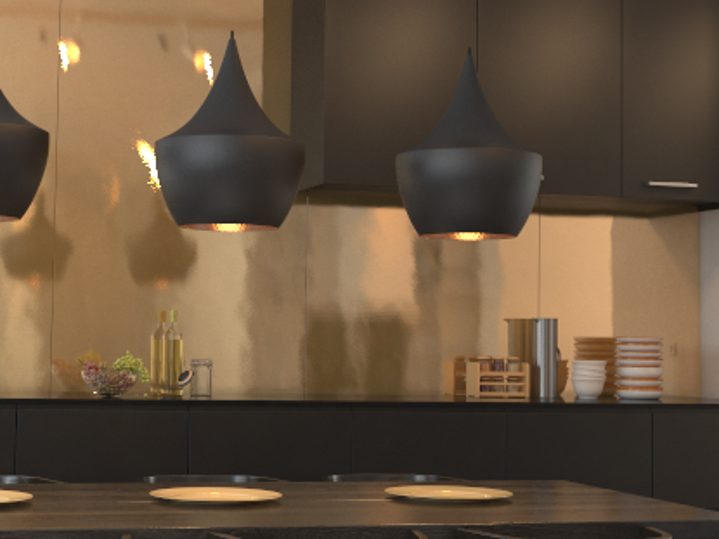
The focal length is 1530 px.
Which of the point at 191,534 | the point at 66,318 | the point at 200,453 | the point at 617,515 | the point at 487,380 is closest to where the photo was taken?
the point at 191,534

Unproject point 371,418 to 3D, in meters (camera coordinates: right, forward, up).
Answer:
(0.04, 5.82, -0.56)

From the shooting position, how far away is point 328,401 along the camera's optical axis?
18.9 ft

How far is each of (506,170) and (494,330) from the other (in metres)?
2.64

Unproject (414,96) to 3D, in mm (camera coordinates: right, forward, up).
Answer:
(221, 6180, 698)

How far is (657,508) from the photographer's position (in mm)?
4171

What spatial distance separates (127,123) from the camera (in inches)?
247

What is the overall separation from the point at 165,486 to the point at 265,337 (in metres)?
2.00

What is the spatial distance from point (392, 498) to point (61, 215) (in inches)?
96.6

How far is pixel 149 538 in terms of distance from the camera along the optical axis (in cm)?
346

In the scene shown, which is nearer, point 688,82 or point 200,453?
point 200,453

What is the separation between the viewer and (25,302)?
241 inches

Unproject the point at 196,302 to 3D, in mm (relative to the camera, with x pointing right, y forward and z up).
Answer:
(-677, 6337, -137)

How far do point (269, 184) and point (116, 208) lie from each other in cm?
237

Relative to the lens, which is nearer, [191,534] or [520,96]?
[191,534]

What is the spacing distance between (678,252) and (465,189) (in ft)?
10.2

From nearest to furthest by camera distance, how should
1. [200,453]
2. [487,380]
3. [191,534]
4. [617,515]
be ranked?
[191,534]
[617,515]
[200,453]
[487,380]

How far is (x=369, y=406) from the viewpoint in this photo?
19.2ft

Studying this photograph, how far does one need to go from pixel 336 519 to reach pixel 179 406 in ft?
6.47

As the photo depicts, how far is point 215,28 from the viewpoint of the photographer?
6.41m

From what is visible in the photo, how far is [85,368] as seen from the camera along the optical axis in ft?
18.7

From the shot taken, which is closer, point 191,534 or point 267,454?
point 191,534

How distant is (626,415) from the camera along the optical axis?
20.2 feet
